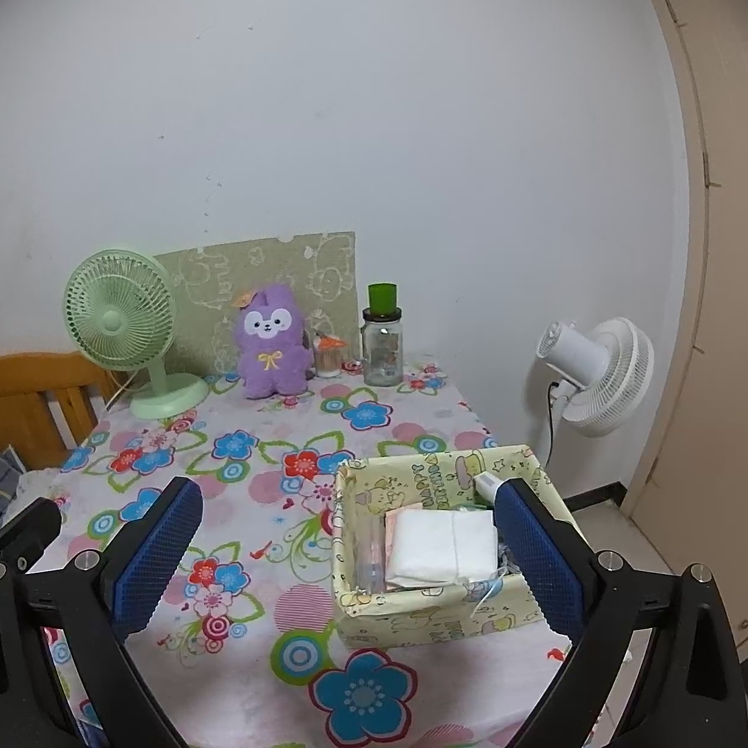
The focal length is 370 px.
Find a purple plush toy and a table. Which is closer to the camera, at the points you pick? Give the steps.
Purple plush toy: at (271, 345), depth ~ 67.9 cm
Table: at (399, 423), depth ~ 59.0 cm
Comparison: 59.0 < 67.9
Closer to the camera: table
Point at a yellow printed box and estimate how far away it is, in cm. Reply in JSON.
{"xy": [411, 619], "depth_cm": 22.2}
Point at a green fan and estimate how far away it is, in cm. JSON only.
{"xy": [122, 321], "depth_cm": 51.5}
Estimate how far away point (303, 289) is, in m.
0.76
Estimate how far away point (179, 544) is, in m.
0.09
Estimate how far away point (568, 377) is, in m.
0.73
